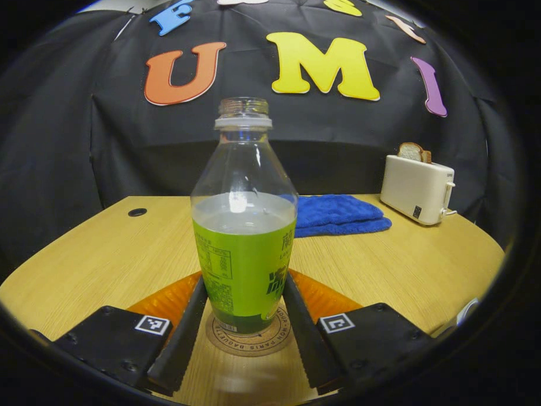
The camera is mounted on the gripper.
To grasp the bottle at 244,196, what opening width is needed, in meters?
0.055
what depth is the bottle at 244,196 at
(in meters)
0.089
